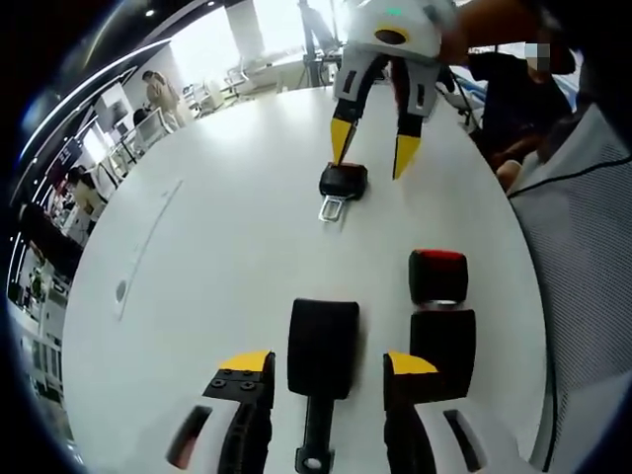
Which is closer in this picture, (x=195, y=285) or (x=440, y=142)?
(x=195, y=285)

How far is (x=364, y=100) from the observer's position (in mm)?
160

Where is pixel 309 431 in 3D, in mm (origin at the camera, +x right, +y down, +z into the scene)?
(-11, 127, 109)

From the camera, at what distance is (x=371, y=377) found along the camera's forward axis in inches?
5.39

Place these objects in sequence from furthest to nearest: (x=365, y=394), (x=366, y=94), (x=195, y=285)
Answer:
(x=195, y=285) > (x=366, y=94) > (x=365, y=394)

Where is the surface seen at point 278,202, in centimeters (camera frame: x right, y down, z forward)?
(-5.5, -5.9, 23.9)

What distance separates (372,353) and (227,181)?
29.7 centimetres

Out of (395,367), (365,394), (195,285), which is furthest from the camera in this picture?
(195,285)

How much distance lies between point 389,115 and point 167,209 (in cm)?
44.9

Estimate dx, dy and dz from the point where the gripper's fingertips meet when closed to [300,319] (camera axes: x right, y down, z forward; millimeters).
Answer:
(-20, -14, 20)

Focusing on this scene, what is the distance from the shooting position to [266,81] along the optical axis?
2557 millimetres

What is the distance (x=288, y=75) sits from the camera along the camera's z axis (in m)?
1.963

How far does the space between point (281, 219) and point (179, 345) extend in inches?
7.01

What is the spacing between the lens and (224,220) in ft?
0.782

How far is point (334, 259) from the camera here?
0.633 feet

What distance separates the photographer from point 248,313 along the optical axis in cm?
17.6

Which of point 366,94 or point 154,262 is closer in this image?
point 366,94

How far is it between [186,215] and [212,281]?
139 mm

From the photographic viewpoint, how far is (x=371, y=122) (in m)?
0.321

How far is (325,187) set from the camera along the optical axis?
223mm

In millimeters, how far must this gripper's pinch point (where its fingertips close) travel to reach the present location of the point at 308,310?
34

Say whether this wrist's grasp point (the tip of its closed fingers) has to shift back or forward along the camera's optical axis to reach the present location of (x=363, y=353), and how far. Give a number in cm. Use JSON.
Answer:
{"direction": "forward", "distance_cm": 3.2}

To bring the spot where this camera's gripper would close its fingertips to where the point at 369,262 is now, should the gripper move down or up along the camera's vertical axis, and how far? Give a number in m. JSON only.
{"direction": "up", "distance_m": 0.050}

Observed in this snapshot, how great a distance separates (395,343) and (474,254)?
0.123 m

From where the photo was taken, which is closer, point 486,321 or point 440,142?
point 486,321

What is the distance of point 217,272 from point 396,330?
0.184 m

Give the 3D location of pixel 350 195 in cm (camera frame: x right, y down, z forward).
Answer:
(2.7, -6.3, 22.1)
